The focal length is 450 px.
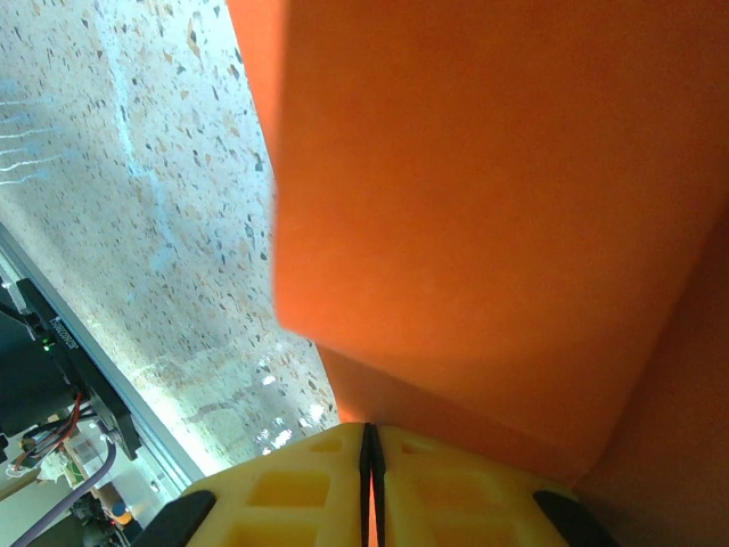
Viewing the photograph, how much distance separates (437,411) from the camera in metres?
0.075

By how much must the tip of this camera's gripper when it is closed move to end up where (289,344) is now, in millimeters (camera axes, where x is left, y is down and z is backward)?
(19, -19, -12)

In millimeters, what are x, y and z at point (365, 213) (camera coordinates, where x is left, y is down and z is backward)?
(0, -10, -67)

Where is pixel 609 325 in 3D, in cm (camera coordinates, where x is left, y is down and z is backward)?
(-2.7, 0.5, -5.0)

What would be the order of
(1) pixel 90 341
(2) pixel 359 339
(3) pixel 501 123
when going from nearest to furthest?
(3) pixel 501 123 < (2) pixel 359 339 < (1) pixel 90 341

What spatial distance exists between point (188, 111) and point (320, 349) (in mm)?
57

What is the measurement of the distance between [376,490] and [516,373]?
3.5 centimetres

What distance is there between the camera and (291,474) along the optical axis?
0.069 metres

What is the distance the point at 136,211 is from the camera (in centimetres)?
14.1

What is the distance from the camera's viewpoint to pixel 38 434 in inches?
14.15

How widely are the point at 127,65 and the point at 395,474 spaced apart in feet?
0.352

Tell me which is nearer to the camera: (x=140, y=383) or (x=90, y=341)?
(x=140, y=383)

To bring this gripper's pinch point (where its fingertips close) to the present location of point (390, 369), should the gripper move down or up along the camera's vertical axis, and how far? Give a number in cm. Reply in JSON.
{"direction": "up", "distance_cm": 1.9}

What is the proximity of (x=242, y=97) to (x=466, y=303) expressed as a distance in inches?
2.11

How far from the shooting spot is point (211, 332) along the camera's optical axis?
0.452 feet

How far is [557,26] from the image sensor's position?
0.041 meters

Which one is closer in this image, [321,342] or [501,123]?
[501,123]

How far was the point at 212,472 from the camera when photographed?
0.219m

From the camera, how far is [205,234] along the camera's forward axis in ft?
0.367

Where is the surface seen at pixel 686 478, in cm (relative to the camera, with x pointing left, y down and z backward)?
(-3.7, 2.3, -5.1)

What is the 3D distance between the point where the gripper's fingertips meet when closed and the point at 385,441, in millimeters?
16

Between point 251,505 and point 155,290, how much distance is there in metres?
0.121

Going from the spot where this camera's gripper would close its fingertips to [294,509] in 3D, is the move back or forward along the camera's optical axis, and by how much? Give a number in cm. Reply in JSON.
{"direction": "back", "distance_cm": 3.5}

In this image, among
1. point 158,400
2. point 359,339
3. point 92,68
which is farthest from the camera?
point 158,400

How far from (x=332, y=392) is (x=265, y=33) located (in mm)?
71

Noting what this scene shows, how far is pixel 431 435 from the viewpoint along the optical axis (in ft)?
0.260

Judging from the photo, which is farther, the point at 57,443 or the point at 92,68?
the point at 57,443
